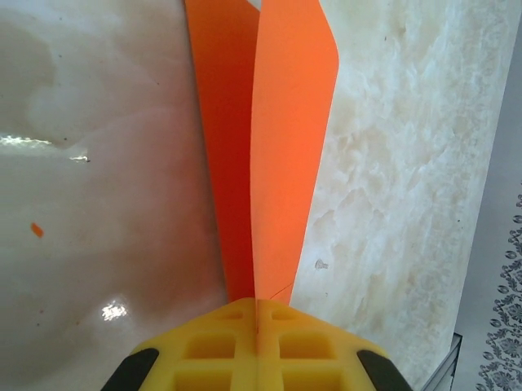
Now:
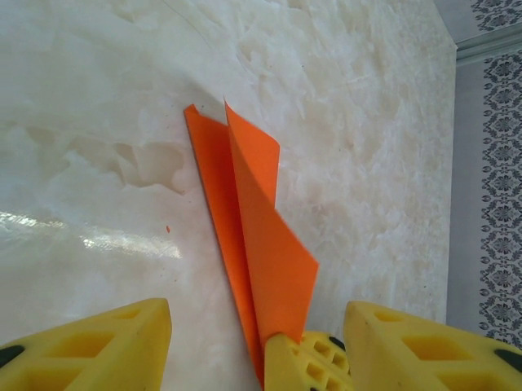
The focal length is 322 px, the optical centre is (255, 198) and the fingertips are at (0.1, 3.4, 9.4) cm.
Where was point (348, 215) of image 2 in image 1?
[387, 146]
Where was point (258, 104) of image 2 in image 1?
out of view
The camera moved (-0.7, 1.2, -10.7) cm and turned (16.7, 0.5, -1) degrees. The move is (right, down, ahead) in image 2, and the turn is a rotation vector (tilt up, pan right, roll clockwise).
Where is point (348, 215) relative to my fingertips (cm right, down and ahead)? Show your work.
Match in image 1: (387, 146)
Lens distortion: small
Without the rotation = (387, 146) rotated by (-16.7, -0.5, 1) degrees = (383, 243)
Shift in x = 383 - 348 = 35 px
Pixels from centre = 383 - 255 = 128 px
Depth = (focal length * move right - pixels from centre * move ahead) / shift = (322 * (-0.7) - 128 * (-10.7)) / 35 = (-225.4 - (-1369.6)) / 35 = 1144.2 / 35 = 32.7 cm
Right of the camera = (x - centre x) * depth / focal length = (348 - 255) * 32.7 / 322 = 9.4 cm
Down from the camera = (y - centre y) * depth / focal length = (215 - 198) * 32.7 / 322 = 1.7 cm
From the fingertips = (right, down, depth) - fingertips = (9.4, 1.7, 32.7) - (0.1, 3.4, 9.4) = (9.3, -1.7, 23.3) cm
Would closing now pinch that exact spot? no
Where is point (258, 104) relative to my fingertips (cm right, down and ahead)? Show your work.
Match in image 1: out of view, so can't triangulate
Estimated depth: about 23.2 cm
Right of the camera = (x - centre x) * depth / focal length = (258 - 255) * 23.2 / 322 = 0.2 cm
Down from the camera = (y - centre y) * depth / focal length = (104 - 198) * 23.2 / 322 = -6.8 cm
From the fingertips = (right, down, depth) - fingertips = (0.2, -6.8, 23.2) - (0.1, 3.4, 9.4) = (0.1, -10.2, 13.8) cm
Would closing now pinch that exact spot? no
